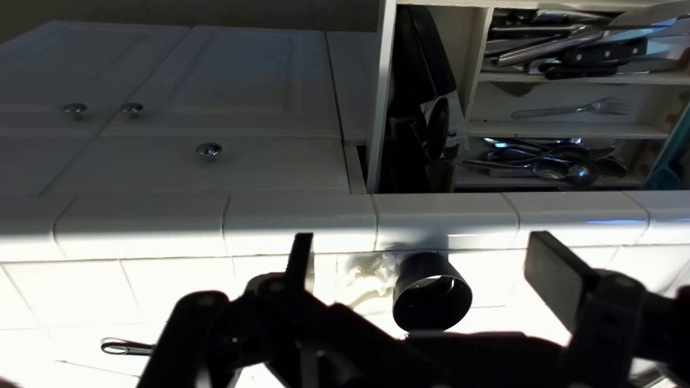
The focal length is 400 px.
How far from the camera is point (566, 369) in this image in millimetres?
75

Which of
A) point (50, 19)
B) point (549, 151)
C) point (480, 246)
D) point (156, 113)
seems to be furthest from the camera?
point (50, 19)

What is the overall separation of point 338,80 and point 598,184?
1.586ft

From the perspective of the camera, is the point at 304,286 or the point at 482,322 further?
the point at 482,322

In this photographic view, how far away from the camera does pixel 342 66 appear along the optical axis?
0.85m

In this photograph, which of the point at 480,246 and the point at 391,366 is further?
the point at 480,246

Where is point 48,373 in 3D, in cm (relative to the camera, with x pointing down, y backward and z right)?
(22.3, -50.1, -37.9)

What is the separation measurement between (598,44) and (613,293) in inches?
18.06

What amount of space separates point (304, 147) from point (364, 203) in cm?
16.2

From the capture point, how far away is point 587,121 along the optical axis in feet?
1.80

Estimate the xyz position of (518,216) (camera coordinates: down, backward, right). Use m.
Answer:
(0.021, -0.426, 0.183)

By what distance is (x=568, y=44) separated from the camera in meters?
0.45

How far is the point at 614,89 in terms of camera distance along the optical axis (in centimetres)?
52.6

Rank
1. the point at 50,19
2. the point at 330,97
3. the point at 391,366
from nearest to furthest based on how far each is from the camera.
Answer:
1. the point at 391,366
2. the point at 330,97
3. the point at 50,19

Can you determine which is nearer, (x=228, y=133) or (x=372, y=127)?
(x=372, y=127)

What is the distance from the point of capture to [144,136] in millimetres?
546

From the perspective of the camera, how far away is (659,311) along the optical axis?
0.11 meters

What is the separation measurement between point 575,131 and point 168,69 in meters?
0.72

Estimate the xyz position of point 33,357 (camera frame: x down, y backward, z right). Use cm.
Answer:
(19.4, -47.9, -38.1)

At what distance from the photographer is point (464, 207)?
0.43 m

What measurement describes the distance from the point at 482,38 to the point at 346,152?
231 millimetres

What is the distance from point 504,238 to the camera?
433 millimetres

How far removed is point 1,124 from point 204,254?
400 millimetres
